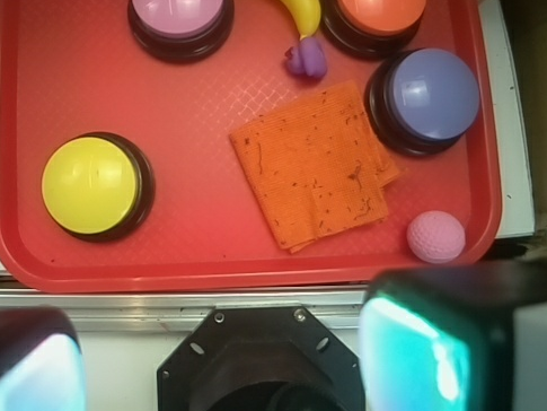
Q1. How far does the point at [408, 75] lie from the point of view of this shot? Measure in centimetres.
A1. 29.0 cm

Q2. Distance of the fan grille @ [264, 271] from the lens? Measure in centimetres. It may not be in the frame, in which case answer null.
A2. null

